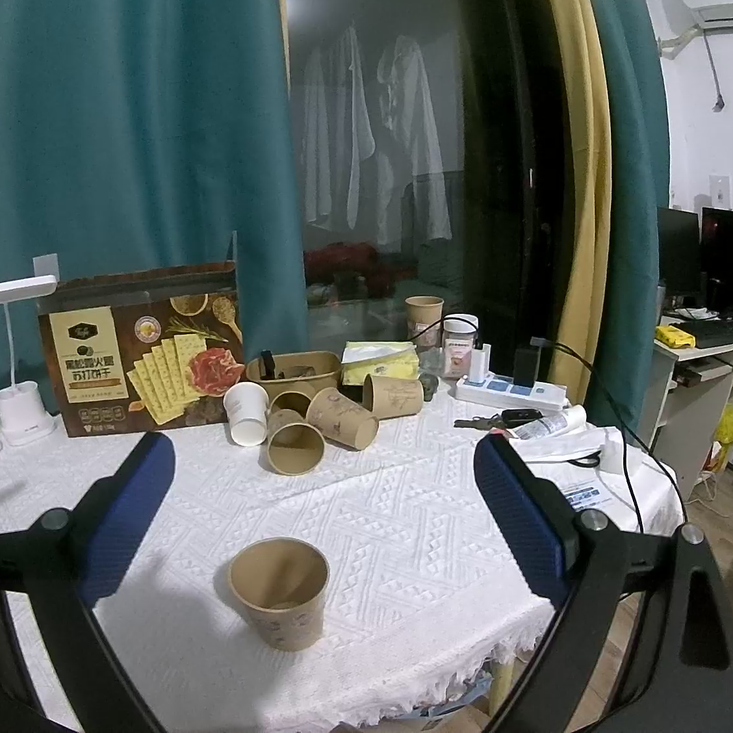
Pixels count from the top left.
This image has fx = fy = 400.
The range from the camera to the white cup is 570 mm.
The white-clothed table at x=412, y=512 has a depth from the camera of 409 mm.
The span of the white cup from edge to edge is 62 mm.
